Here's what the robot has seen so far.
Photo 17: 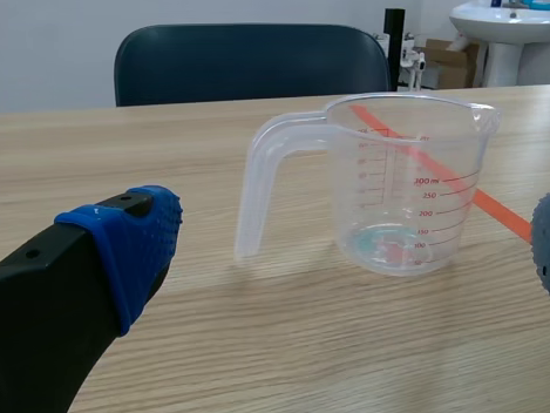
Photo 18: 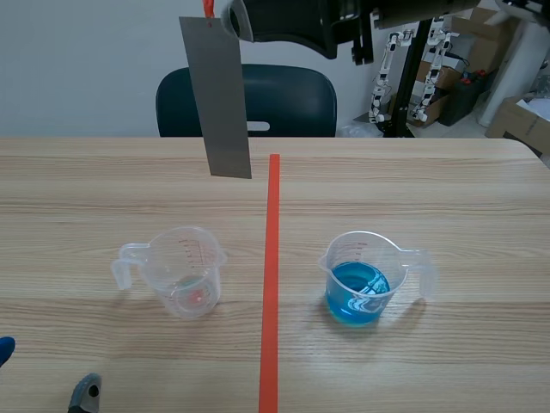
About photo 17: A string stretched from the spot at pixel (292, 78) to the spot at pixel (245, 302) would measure 59 cm.
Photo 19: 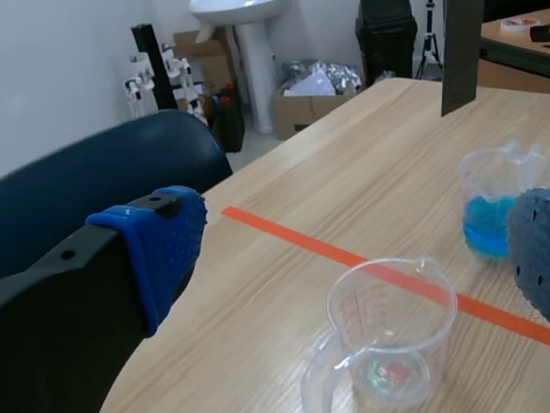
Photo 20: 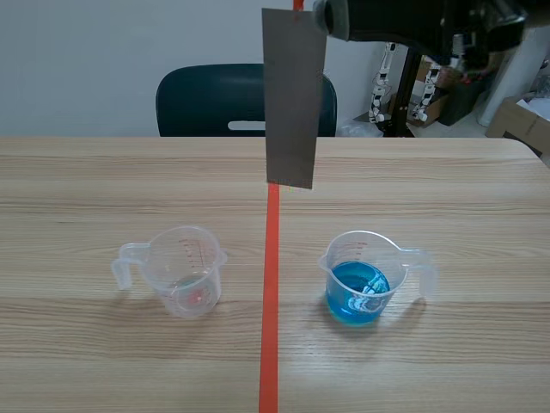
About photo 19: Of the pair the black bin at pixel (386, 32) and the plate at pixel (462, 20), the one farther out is the black bin.
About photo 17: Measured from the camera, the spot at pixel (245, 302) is 24 cm away.
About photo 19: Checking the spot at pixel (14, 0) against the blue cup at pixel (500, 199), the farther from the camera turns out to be the spot at pixel (14, 0).
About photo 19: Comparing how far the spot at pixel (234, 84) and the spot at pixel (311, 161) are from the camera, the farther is the spot at pixel (234, 84).
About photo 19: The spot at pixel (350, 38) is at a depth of 280 cm.
